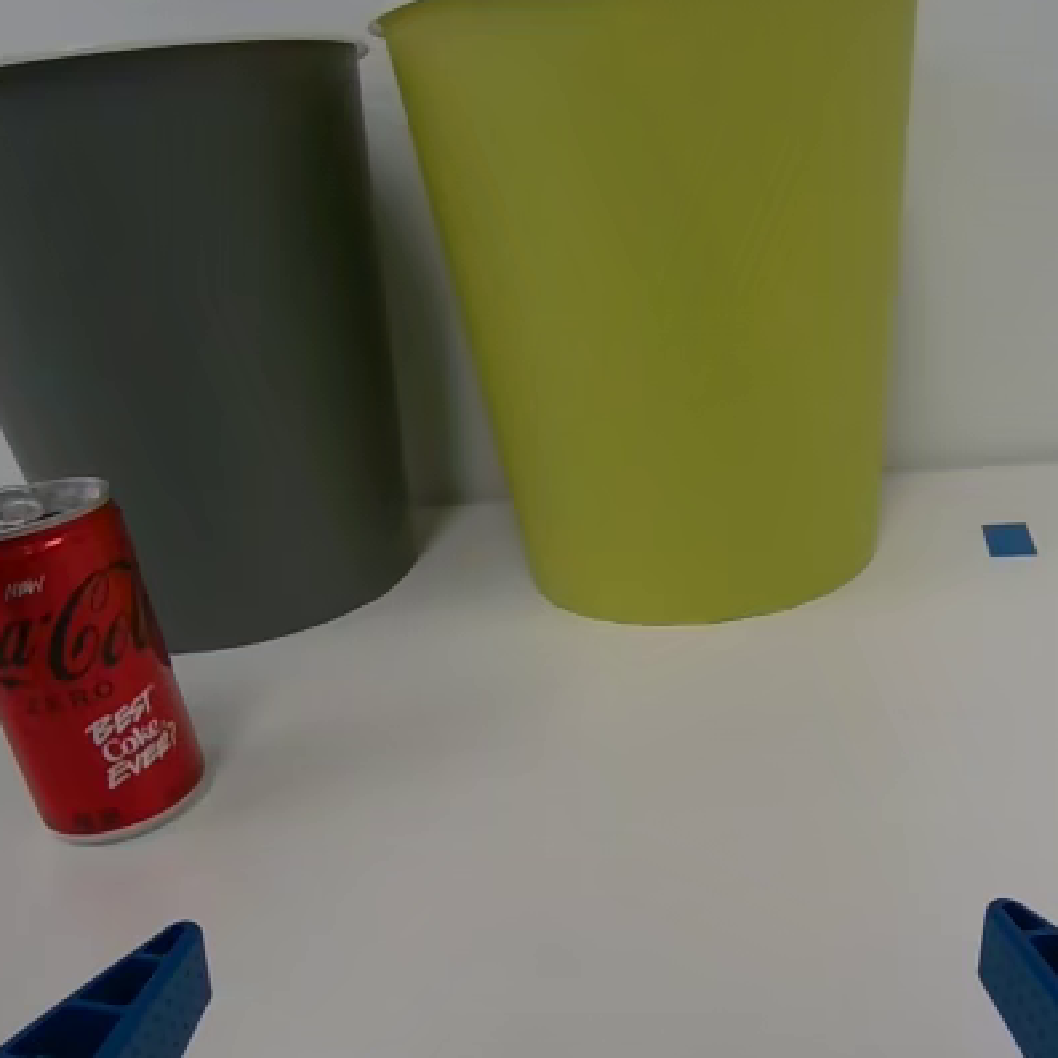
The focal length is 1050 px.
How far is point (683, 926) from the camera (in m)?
0.26
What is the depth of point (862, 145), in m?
0.35
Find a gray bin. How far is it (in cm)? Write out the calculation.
Location: (201, 321)
Edge pixels: (141, 50), (215, 648)
Span in the image = sqrt((215 - 141)^2 + (648 - 50)^2) = 603 px
Actual span: about 22.8 cm
Depth = focal length * actual span / span in the image = 1050 * 22.8 / 603 = 39.7 cm
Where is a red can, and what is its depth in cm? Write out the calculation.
Location: (81, 664)
Edge pixels: (13, 488), (127, 829)
Span in the image = sqrt((127 - 13)^2 + (829 - 488)^2) = 360 px
Actual span: about 11.0 cm
Depth = focal length * actual span / span in the image = 1050 * 11.0 / 360 = 32.1 cm
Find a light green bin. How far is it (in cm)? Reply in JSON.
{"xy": [683, 267], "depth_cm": 34.7}
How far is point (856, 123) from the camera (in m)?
0.34
